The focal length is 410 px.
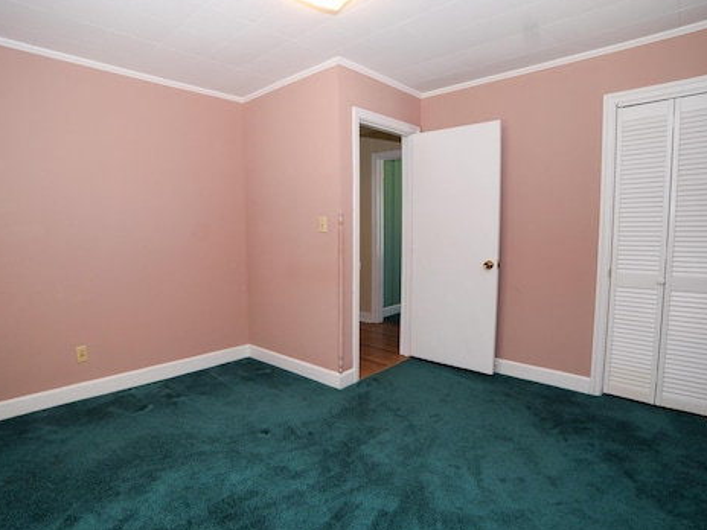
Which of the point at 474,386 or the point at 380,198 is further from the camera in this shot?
the point at 380,198

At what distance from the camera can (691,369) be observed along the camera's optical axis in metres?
2.80

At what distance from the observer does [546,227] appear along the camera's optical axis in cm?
325

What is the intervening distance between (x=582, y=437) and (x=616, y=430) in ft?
0.86

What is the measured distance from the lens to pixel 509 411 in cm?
285

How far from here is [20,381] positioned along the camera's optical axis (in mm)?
2556

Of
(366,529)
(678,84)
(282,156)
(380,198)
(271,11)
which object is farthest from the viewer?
(380,198)

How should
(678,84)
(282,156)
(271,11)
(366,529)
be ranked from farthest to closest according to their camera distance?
1. (282,156)
2. (678,84)
3. (271,11)
4. (366,529)

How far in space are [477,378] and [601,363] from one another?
2.80 ft

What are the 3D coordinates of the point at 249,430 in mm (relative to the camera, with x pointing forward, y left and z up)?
(2505, 649, -1016)

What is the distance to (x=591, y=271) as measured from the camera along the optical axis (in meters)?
3.08

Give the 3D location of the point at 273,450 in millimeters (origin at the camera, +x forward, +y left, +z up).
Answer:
(2295, 456, -1037)

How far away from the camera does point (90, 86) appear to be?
2.75 metres

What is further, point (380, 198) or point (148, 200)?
point (380, 198)

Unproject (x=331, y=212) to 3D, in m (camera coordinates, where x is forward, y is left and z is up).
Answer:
(3.07, 0.17, 0.39)

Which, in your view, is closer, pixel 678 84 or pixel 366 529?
pixel 366 529

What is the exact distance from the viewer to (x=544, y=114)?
3.18 m

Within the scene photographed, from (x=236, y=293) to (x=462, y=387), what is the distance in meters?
2.09

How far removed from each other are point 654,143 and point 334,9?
2234 mm

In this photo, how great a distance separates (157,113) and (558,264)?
327cm

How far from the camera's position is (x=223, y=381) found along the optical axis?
3.26 metres

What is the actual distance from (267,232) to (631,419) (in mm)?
2927

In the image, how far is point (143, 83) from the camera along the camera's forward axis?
9.87ft
